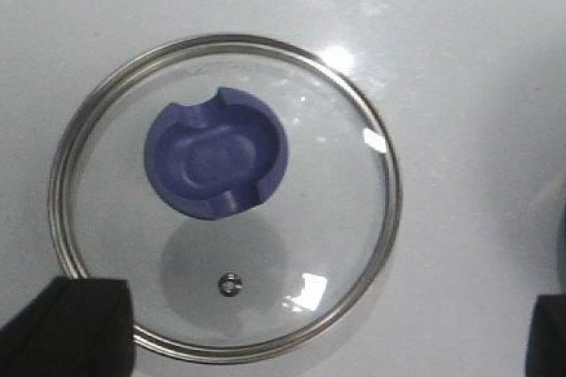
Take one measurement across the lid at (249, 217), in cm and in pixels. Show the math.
Actual size ≈ 17.2 cm
Opposite edges: (106, 79), (347, 311)
Size in the image = √((347 - 106)² + (311 - 79)²) = 335 px
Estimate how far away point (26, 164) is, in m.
0.32
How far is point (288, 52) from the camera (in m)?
0.34
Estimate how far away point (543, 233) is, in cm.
31.6
